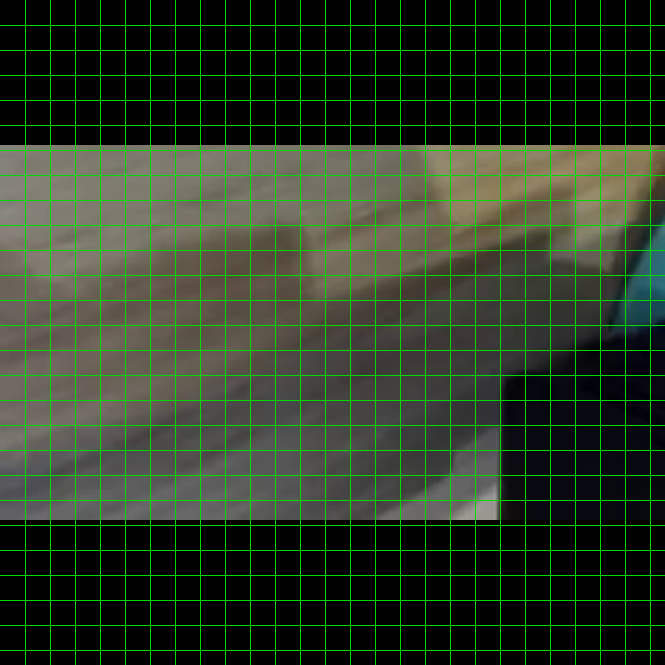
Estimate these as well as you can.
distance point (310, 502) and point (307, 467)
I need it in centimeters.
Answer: 0.8 centimetres.
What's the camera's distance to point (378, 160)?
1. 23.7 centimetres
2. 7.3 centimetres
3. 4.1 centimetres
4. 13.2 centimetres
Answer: 4. 13.2 centimetres
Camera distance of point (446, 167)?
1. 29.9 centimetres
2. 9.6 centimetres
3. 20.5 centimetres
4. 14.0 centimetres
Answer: 4. 14.0 centimetres
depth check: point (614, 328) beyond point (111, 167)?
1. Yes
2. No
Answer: 1. Yes
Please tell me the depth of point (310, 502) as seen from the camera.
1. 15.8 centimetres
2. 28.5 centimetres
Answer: 1. 15.8 centimetres
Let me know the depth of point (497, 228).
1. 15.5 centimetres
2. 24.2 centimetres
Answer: 1. 15.5 centimetres
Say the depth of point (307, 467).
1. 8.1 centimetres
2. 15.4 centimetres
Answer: 2. 15.4 centimetres
